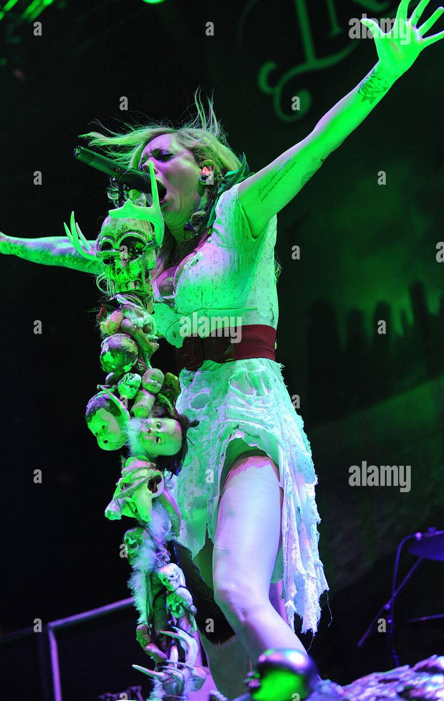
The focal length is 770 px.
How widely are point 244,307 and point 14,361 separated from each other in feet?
4.79

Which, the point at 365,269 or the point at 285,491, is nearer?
the point at 285,491

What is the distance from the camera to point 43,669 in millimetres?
2906

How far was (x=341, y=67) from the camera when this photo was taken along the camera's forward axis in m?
2.98

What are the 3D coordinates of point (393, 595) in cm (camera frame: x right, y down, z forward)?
(64, 92, 289)

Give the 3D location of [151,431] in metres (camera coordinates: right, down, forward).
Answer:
(-0.16, 0.19, 1.76)

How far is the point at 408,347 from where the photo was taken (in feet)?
9.84

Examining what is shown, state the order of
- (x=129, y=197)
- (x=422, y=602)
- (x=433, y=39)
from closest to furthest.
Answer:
(x=433, y=39) < (x=129, y=197) < (x=422, y=602)

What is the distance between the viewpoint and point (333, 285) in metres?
3.09

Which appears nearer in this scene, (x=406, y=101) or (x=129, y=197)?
(x=129, y=197)

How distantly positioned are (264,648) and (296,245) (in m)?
1.92

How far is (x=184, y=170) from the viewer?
2.08 meters

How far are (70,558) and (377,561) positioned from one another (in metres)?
1.20

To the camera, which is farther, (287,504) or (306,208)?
(306,208)

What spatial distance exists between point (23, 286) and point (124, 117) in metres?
0.78

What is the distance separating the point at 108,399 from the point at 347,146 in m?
1.70

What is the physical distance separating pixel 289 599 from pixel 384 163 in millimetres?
1840

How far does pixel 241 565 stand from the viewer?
1.57 metres

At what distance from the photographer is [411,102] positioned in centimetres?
294

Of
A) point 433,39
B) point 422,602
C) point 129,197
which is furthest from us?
point 422,602

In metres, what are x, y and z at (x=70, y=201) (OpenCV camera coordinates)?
(-0.61, -0.60, 3.11)

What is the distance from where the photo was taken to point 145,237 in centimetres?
192

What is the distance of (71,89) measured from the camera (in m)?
3.04
